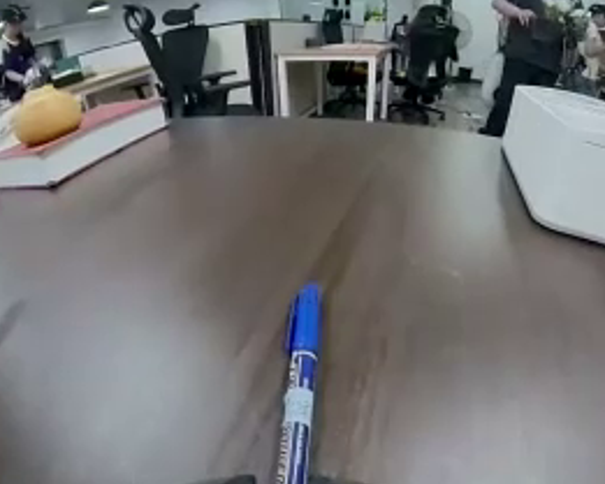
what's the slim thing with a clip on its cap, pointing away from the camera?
a pen or marker
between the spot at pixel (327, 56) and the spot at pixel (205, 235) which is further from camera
spot at pixel (327, 56)
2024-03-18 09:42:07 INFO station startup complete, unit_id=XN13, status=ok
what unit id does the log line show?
XN13
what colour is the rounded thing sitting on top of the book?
yellowish orange
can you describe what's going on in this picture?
it's a view across a dark wooden tabletop in an office-like room, with a pen in front, a book with a rounded yellowish object on it at the left, and a white object at the right. behind the table there are black office chairs, a white-legged table and a few people.
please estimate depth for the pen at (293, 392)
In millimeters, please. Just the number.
128
